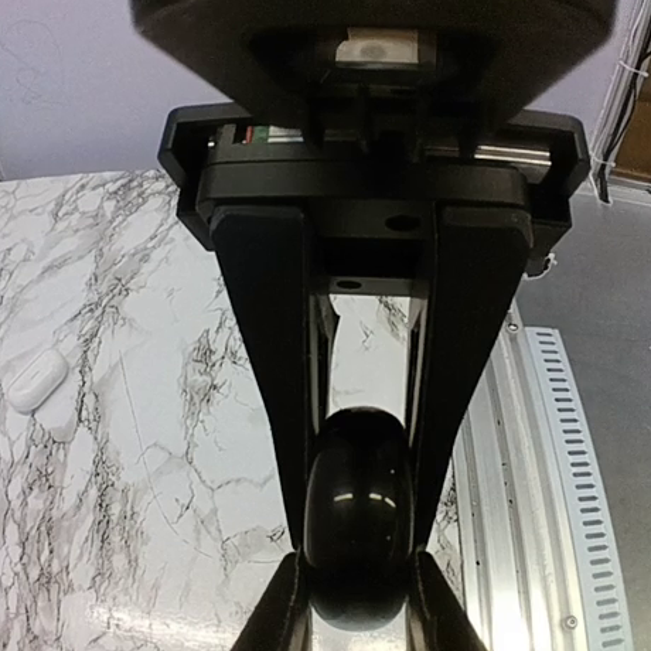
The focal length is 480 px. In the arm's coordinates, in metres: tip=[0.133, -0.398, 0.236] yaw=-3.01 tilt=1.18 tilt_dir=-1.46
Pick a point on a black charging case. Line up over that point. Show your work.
Black charging case: at (357, 507)
Going straight down, the gripper lands at: (338, 648)
Error right in the image ≈ -0.002 m
Error up in the image ≈ 0.008 m
Image right, in the arm's axes = (cos(yaw), sin(yaw)) = (cos(-3.01), sin(-3.01)) = (-0.991, -0.131)
Image up, in the arm's axes = (-sin(yaw), cos(yaw)) = (0.131, -0.991)
Move = error right · image right + error up · image up = -0.002 · (-0.991, -0.131) + 0.008 · (0.131, -0.991) = (0.003, -0.008) m
Goal = tip + move = (0.133, -0.398) + (0.003, -0.008) = (0.136, -0.406) m
Distance to move = √(0.003² + (-0.008)²) = 0.009 m
Lined up already (within 0.02 m)? 0.009 < 0.02, so yes
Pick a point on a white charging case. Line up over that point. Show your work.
White charging case: at (40, 378)
Going straight down, the gripper lands at: (338, 648)
Error right in the image ≈ -0.267 m
Error up in the image ≈ 0.185 m
Image right, in the arm's axes = (cos(yaw), sin(yaw)) = (cos(-3.01), sin(-3.01)) = (-0.991, -0.131)
Image up, in the arm's axes = (-sin(yaw), cos(yaw)) = (0.131, -0.991)
Move = error right · image right + error up · image up = -0.267 · (-0.991, -0.131) + 0.185 · (0.131, -0.991) = (0.289, -0.148) m
Goal = tip + move = (0.133, -0.398) + (0.289, -0.148) = (0.422, -0.546) m
Distance to move = √(0.289² + (-0.148)²) = 0.325 m
Lined up already (within 0.02 m)? 0.325 ≥ 0.02, so no
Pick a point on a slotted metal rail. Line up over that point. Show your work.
Slotted metal rail: at (558, 457)
Going straight down, the gripper lands at: (338, 648)
Error right in the image ≈ 0.178 m
Error up in the image ≈ 0.139 m
Image right, in the arm's axes = (cos(yaw), sin(yaw)) = (cos(-3.01), sin(-3.01)) = (-0.991, -0.131)
Image up, in the arm's axes = (-sin(yaw), cos(yaw)) = (0.131, -0.991)
Move = error right · image right + error up · image up = 0.178 · (-0.991, -0.131) + 0.139 · (0.131, -0.991) = (-0.158, -0.161) m
Goal = tip + move = (0.133, -0.398) + (-0.158, -0.161) = (-0.025, -0.559) m
Distance to move = √((-0.158)² + (-0.161)²) = 0.226 m
Lined up already (within 0.02 m)? 0.226 ≥ 0.02, so no
